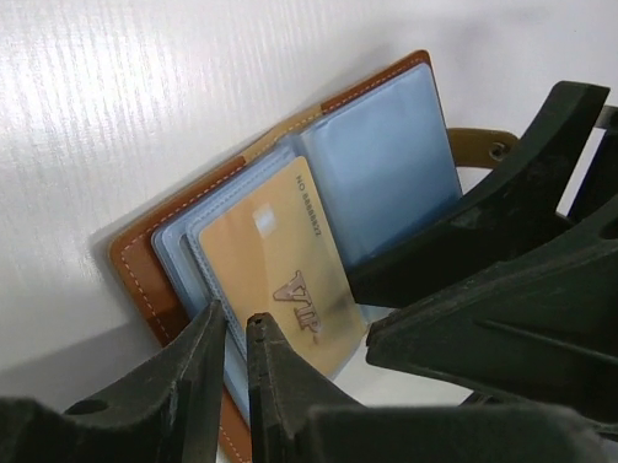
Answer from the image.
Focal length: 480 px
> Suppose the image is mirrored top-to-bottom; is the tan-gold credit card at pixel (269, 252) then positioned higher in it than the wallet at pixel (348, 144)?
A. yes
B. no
A
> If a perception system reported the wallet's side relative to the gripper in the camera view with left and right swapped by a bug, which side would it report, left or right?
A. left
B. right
A
